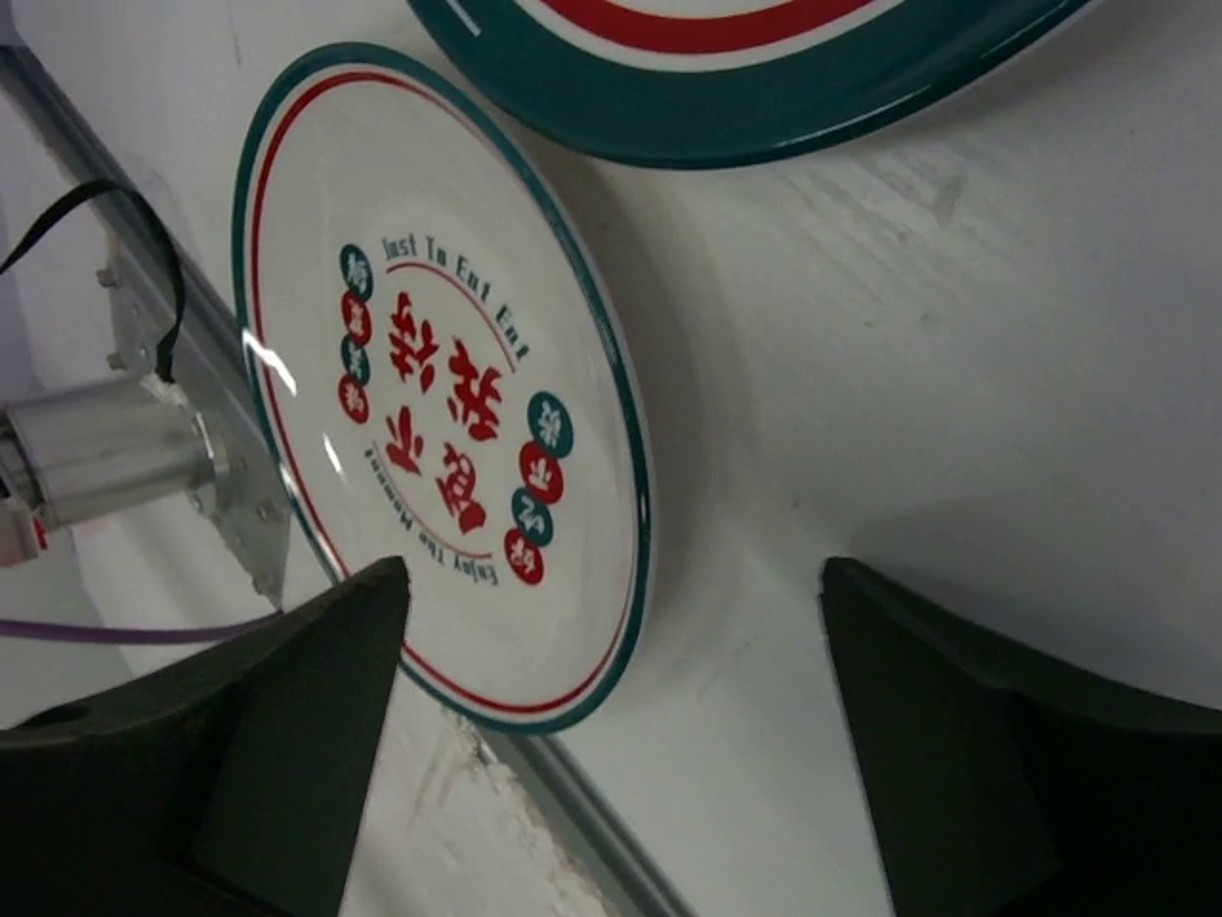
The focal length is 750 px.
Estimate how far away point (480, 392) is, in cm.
21.4
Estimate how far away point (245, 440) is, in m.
0.345
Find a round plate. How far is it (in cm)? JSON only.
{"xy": [440, 367], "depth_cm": 22.4}
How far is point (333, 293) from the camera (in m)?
0.244
